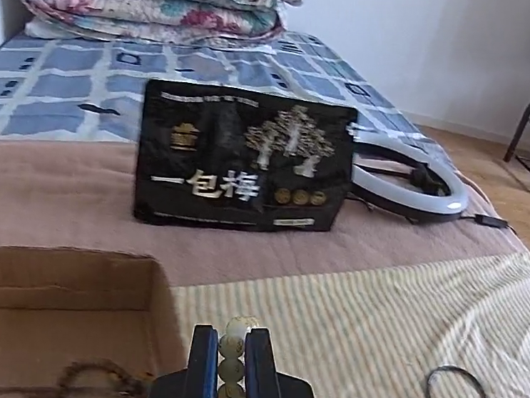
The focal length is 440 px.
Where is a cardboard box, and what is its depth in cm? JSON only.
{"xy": [38, 346], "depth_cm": 31.0}
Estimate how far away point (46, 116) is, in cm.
64.4
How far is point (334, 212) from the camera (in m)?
0.497
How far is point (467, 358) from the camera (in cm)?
38.2
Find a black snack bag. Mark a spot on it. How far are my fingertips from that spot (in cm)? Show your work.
Where the fingertips would meet: pixel (226, 344), depth ≈ 13.1 cm
Black snack bag: pixel (224, 156), depth ≈ 44.8 cm
Forward = object depth - fingertip depth = 44.8 - 13.1 = 31.7 cm
Right of the fingertips ≈ -0.3 cm
Down from the fingertips ≈ -10.8 cm
Distance = √(forward² + right² + down²) = √(31.7² + (-0.3)² + (-10.8)²) = 33.5 cm
